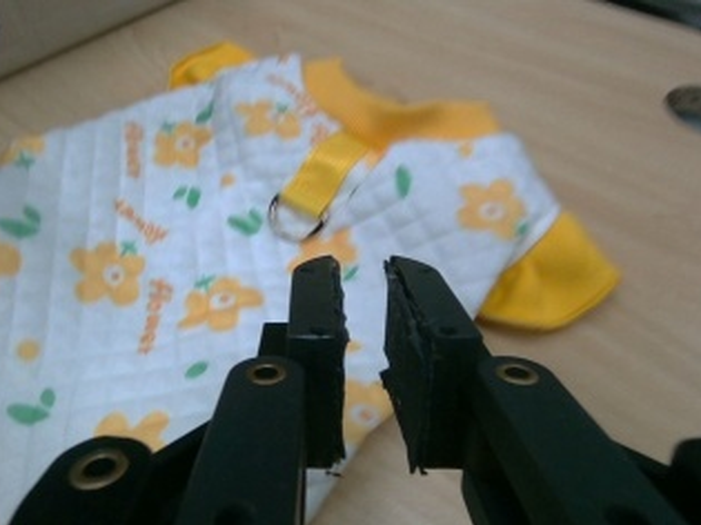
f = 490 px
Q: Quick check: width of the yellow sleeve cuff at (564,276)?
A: roughly 28 millimetres
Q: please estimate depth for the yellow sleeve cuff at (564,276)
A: 185 millimetres from the camera.
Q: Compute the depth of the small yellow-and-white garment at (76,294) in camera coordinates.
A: I'd say 180 millimetres.
